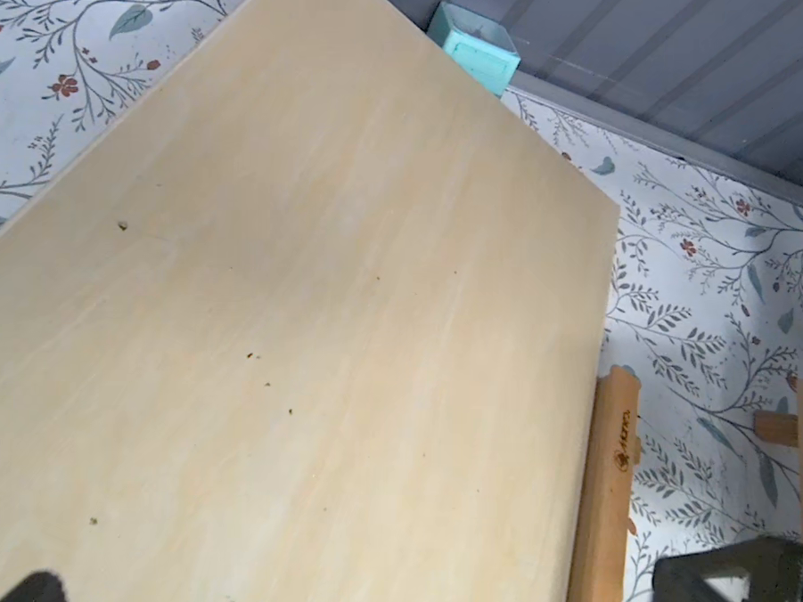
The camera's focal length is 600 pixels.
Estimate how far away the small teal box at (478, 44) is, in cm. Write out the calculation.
True size ≈ 7.2 cm
Edges: (437, 9), (513, 73)
Apparent size = √((513 - 437)² + (73 - 9)²) = 99 px
Depth = focal length · true size / apparent size = 600 · 7.2 / 99 = 43.6 cm
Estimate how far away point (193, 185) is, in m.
0.27
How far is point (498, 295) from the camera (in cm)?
34.1
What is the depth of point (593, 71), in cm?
51.1
